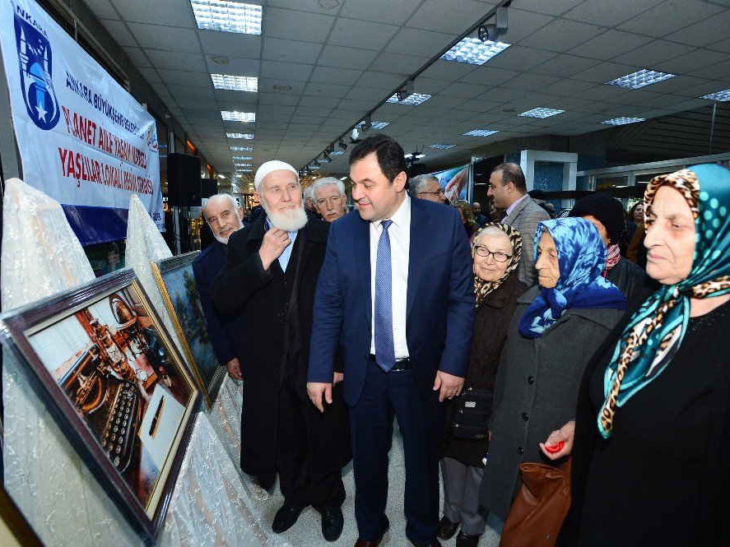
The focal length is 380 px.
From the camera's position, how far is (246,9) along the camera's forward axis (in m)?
4.05

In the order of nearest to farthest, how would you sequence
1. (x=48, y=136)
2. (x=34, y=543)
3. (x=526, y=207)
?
(x=34, y=543), (x=48, y=136), (x=526, y=207)

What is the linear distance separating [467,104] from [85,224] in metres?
7.29

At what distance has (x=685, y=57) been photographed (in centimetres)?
515

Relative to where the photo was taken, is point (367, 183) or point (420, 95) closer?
point (367, 183)

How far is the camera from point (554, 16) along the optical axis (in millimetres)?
4098

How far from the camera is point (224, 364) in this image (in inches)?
90.3

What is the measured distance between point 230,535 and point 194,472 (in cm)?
35

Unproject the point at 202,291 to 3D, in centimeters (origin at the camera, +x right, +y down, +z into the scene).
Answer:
(-99, 11, 237)

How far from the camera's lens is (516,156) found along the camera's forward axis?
10740mm

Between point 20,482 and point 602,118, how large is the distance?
34.7 ft

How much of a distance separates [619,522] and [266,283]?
4.88 ft

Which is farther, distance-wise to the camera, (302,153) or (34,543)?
(302,153)

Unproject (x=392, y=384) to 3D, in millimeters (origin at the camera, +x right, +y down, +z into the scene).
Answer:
(117, 478, 1655)

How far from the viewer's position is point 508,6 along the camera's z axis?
12.8 feet

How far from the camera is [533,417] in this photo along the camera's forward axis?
144 cm

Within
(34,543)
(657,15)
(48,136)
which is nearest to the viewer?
(34,543)

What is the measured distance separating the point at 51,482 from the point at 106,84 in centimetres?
215

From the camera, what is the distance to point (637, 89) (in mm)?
6514

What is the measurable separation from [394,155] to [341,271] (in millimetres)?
535

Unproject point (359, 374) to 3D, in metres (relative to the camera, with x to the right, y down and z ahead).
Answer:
(-0.02, 0.43, 1.65)

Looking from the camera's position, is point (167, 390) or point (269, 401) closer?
point (167, 390)

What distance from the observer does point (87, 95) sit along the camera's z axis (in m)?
1.98
